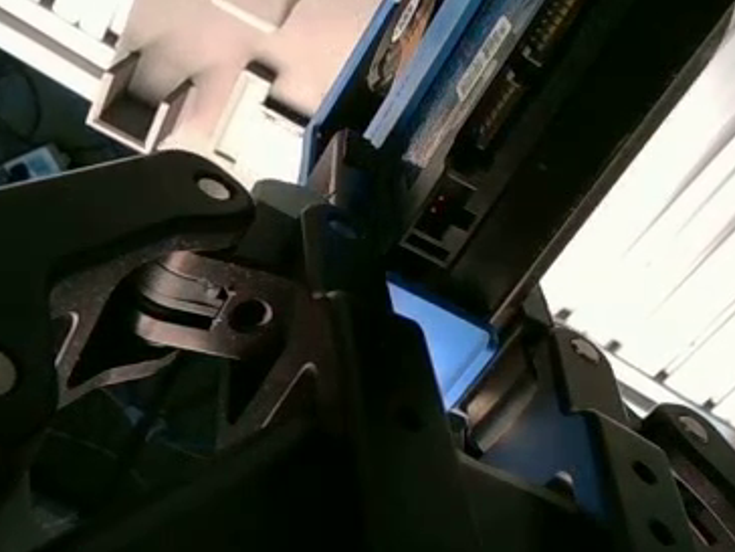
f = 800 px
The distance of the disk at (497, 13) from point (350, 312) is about 0.063 metres.
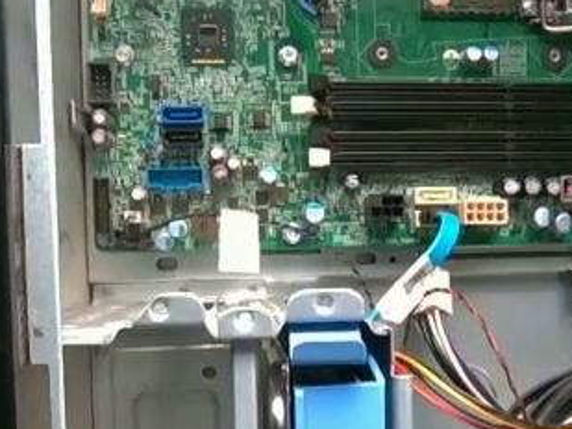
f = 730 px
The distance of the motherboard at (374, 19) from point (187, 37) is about 0.080 metres.
